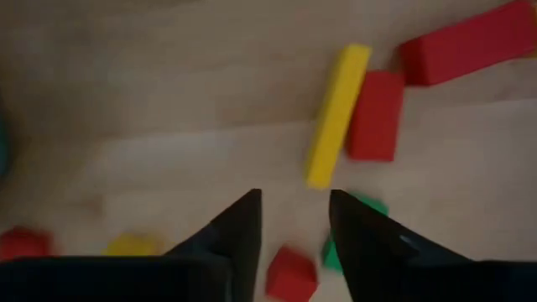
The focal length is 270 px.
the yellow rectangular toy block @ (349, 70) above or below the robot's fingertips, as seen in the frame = above
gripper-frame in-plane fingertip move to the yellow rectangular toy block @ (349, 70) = 4 centimetres right, 4 centimetres up
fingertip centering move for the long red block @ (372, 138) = 6 centimetres right, 0 centimetres up
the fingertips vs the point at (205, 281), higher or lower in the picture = higher
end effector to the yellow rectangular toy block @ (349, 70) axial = 7 centimetres
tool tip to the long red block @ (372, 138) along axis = 7 centimetres
